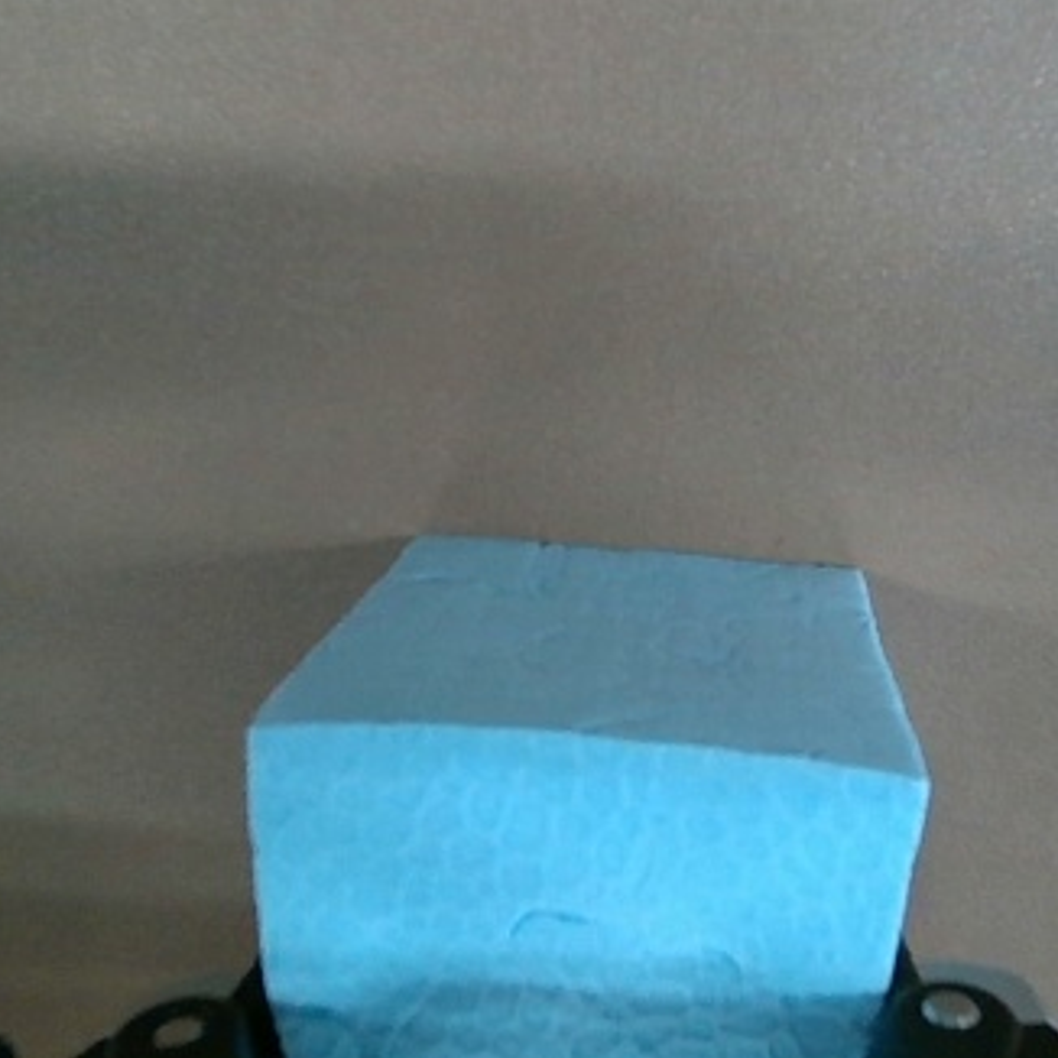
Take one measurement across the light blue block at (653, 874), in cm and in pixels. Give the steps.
Physical size: about 5.7 cm
Endpoints: (258, 874), (907, 874)
Size in the image = 907 - 258 = 649 px
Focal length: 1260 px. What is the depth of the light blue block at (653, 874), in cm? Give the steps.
Distance from the camera = focal length * physical size / size in the image = 1260 * 5.7 / 649 = 11.1 cm
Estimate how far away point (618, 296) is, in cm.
16.0
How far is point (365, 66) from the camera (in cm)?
15.5
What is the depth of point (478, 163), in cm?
15.7
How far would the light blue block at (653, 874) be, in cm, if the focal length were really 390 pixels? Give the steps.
Distance from the camera = focal length * physical size / size in the image = 390 * 5.7 / 649 = 3.4 cm
